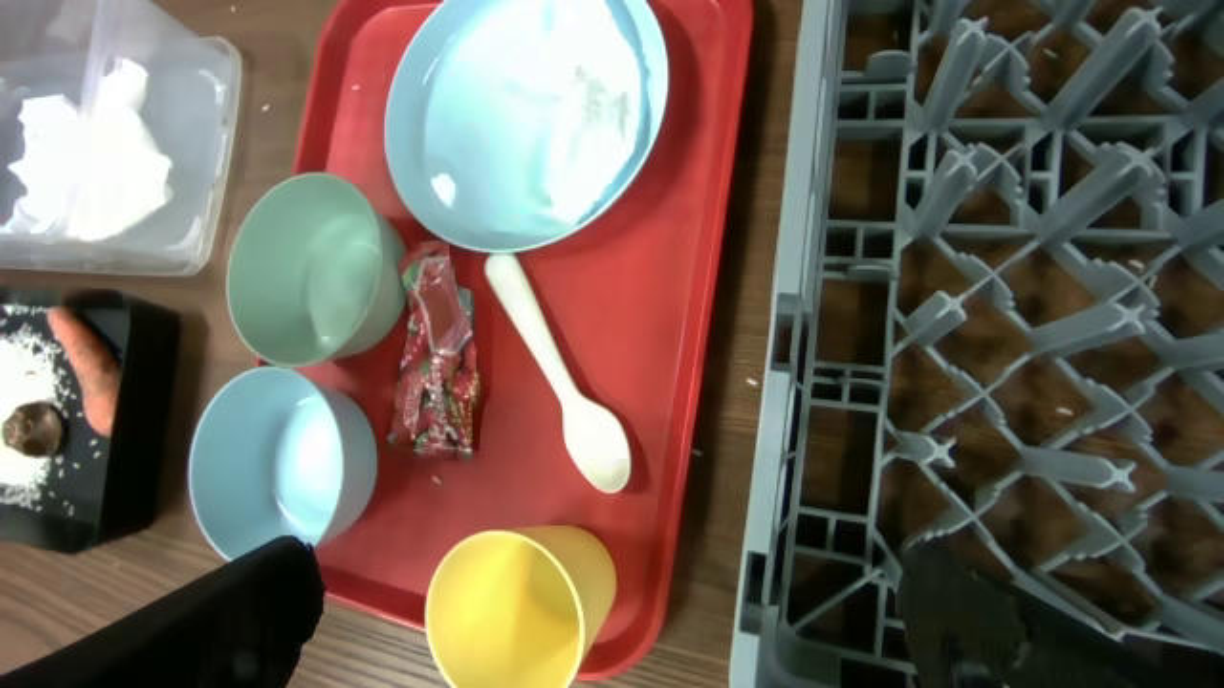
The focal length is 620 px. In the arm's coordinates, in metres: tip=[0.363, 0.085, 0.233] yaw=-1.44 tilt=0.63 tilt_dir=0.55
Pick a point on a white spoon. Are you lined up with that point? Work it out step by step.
White spoon: at (597, 442)
Where the gripper would land, going straight down: (738, 471)
Gap right in the picture ~ -0.074 m
Gap up in the picture ~ 0.014 m
Picture right, in the arm's axes = (cos(yaw), sin(yaw)) = (cos(-1.44), sin(-1.44)) = (0.130, -0.991)
Picture up, in the arm's axes = (-sin(yaw), cos(yaw)) = (0.991, 0.130)
Move = gap right * picture right + gap up * picture up = -0.074 * (0.130, -0.991) + 0.014 * (0.991, 0.130) = (0.004, 0.075) m
Target = tip + move = (0.363, 0.085) + (0.004, 0.075) = (0.367, 0.160) m
Length of the move = sqrt(0.004**2 + 0.075**2) = 0.075 m
Lined up (within 0.02 m)? 0.075 >= 0.02, so no
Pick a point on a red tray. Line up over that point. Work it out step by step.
Red tray: at (622, 279)
Where the gripper would land, going straight down: (738, 471)
Gap right in the picture ~ -0.063 m
Gap up in the picture ~ 0.106 m
Picture right, in the arm's axes = (cos(yaw), sin(yaw)) = (cos(-1.44), sin(-1.44)) = (0.130, -0.991)
Picture up, in the arm's axes = (-sin(yaw), cos(yaw)) = (0.991, 0.130)
Move = gap right * picture right + gap up * picture up = -0.063 * (0.130, -0.991) + 0.106 * (0.991, 0.130) = (0.097, 0.076) m
Target = tip + move = (0.363, 0.085) + (0.097, 0.076) = (0.460, 0.161) m
Length of the move = sqrt(0.097**2 + 0.076**2) = 0.123 m
Lined up before the move (within 0.02 m)? 0.123 >= 0.02, so no
